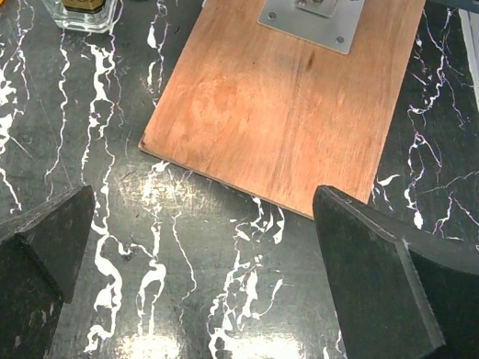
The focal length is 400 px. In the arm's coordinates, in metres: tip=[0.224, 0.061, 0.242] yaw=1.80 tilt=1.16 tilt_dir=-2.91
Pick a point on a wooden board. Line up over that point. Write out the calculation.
Wooden board: pixel (270, 120)
Spot straight below the gripper: (199, 232)
Offset right in the picture ≈ 0.070 m
Offset up in the picture ≈ 0.106 m
Picture right, in the arm's axes = (cos(yaw), sin(yaw)) = (cos(1.80), sin(1.80)) = (-0.227, 0.974)
Picture up, in the arm's axes = (-sin(yaw), cos(yaw)) = (-0.974, -0.227)
Move = offset right × picture right + offset up × picture up = 0.070 × (-0.227, 0.974) + 0.106 × (-0.974, -0.227) = (-0.119, 0.044) m
New position = tip + move = (0.224, 0.061) + (-0.119, 0.044) = (0.105, 0.105) m
Length of the move = √((-0.119)² + 0.044²) = 0.127 m
Lined up before moving (within 0.02 m)? 0.127 ≥ 0.02, so no
